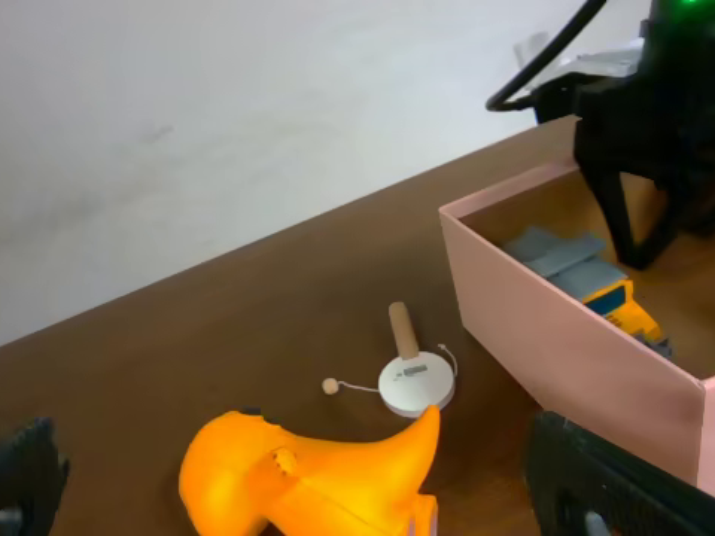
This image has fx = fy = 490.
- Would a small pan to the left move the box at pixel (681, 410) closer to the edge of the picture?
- Yes
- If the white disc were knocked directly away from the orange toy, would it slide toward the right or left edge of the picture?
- Right
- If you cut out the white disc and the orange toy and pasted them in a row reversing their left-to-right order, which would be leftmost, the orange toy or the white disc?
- The white disc
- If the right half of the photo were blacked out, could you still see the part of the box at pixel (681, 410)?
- No
